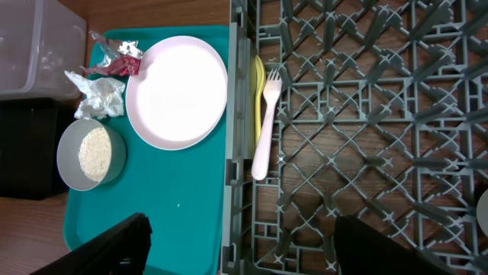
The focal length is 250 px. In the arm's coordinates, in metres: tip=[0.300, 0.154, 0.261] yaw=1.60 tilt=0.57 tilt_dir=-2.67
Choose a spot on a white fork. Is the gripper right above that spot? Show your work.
White fork: at (271, 92)
Going straight down, the gripper lands at: (292, 177)
Offset right in the picture: about -0.025 m
Offset up in the picture: about 0.116 m
Picture right, in the arm's axes = (cos(yaw), sin(yaw)) = (cos(1.60), sin(1.60)) = (-0.029, 1.000)
Picture up, in the arm's axes = (-sin(yaw), cos(yaw)) = (-1.000, -0.029)
Move = offset right * picture right + offset up * picture up = -0.025 * (-0.029, 1.000) + 0.116 * (-1.000, -0.029) = (-0.115, -0.028) m
New position = tip + move = (0.300, 0.154) + (-0.115, -0.028) = (0.185, 0.126) m
Length of the move = sqrt((-0.115)^2 + (-0.028)^2) = 0.118 m
Lined up (within 0.02 m)? 0.118 >= 0.02, so no
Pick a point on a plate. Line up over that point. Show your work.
Plate: at (177, 90)
Going straight down, the gripper lands at: (292, 177)
Offset right in the picture: about -0.188 m
Offset up in the picture: about 0.138 m
Picture right, in the arm's axes = (cos(yaw), sin(yaw)) = (cos(1.60), sin(1.60)) = (-0.029, 1.000)
Picture up, in the arm's axes = (-sin(yaw), cos(yaw)) = (-1.000, -0.029)
Move = offset right * picture right + offset up * picture up = -0.188 * (-0.029, 1.000) + 0.138 * (-1.000, -0.029) = (-0.133, -0.192) m
New position = tip + move = (0.300, 0.154) + (-0.133, -0.192) = (0.167, -0.038) m
Length of the move = sqrt((-0.133)^2 + (-0.192)^2) = 0.234 m
Already lined up (within 0.02 m)? 0.234 >= 0.02, so no
